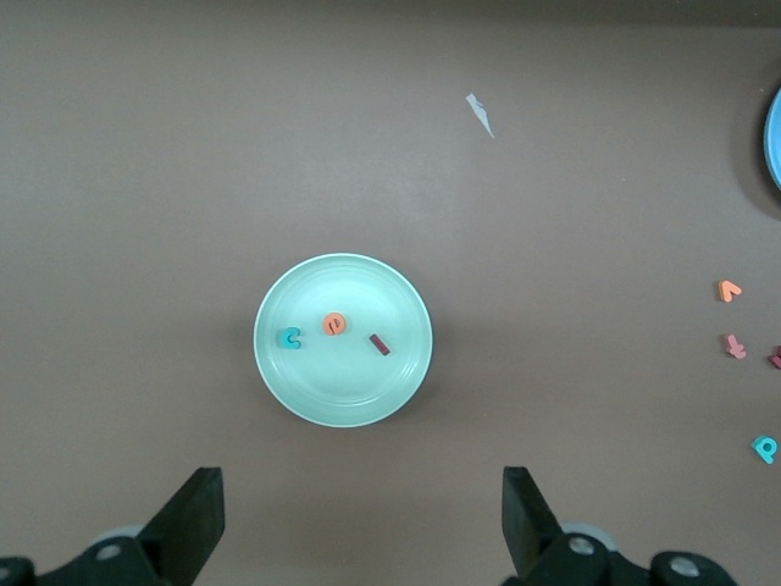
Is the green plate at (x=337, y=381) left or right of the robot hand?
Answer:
left
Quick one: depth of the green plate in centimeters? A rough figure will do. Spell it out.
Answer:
fifty-five centimetres
